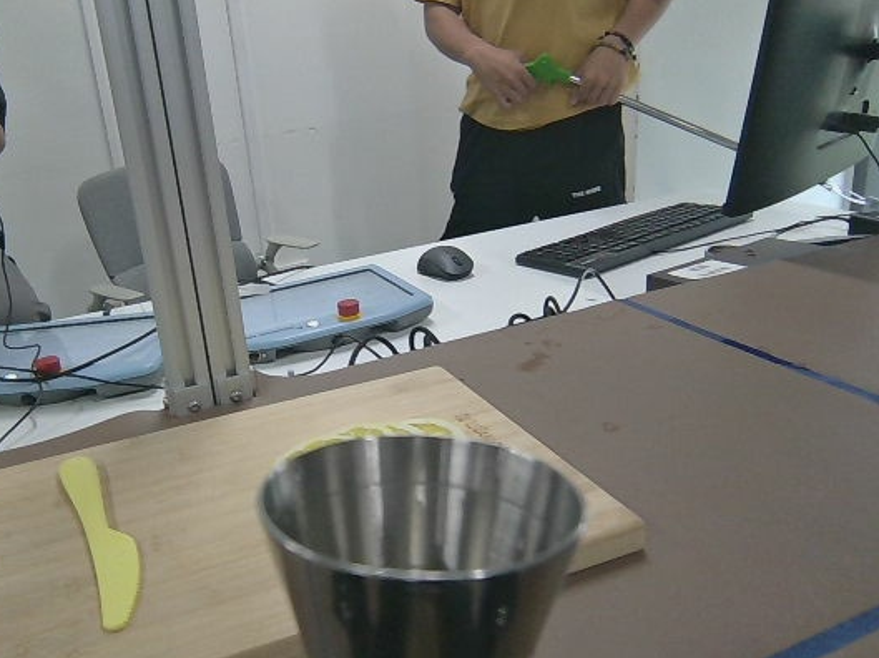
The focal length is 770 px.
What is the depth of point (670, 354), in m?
0.615
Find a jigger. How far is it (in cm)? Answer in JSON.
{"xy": [424, 549], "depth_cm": 14.4}
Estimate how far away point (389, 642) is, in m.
0.104
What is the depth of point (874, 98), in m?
1.028
